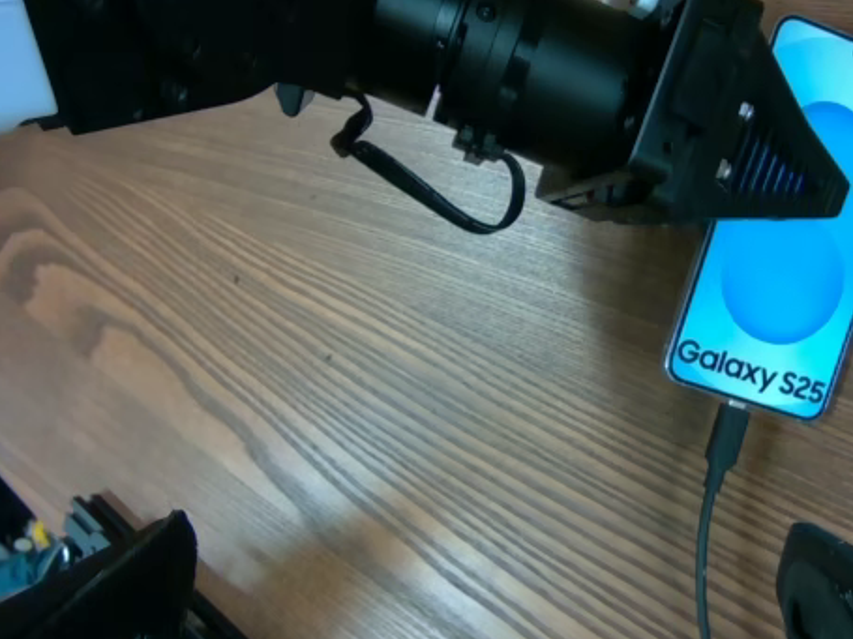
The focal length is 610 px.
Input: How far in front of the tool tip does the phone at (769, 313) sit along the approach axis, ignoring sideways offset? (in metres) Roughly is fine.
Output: 0.14 metres more.
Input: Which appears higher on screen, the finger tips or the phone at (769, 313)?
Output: In the picture, the phone at (769, 313) appears higher than the finger tips.
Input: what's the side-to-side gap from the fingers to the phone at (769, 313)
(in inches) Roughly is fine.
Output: Roughly 4 inches right for the phone at (769, 313).
